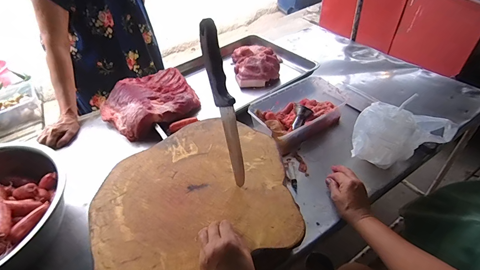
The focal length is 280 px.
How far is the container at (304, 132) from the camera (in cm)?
81.0
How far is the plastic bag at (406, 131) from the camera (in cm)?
65.6
